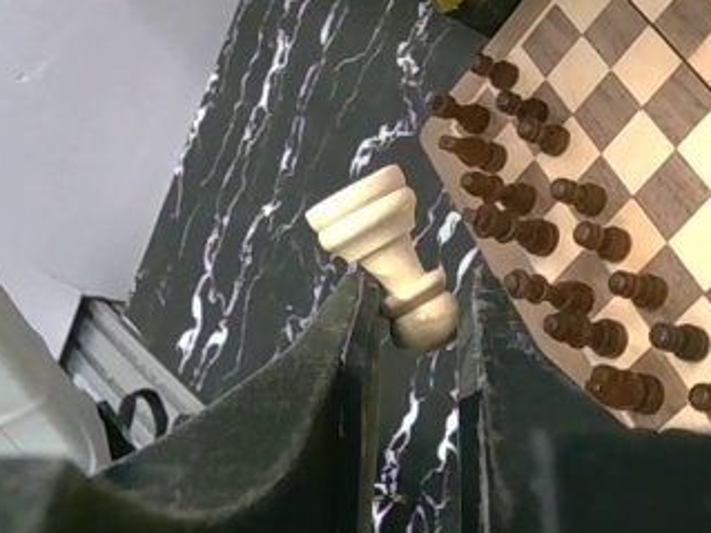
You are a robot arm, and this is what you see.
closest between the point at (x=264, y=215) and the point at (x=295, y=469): the point at (x=295, y=469)
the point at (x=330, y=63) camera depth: 69.6 centimetres
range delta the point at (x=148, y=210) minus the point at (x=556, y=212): 40.5 centimetres
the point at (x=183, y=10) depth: 86.6 centimetres
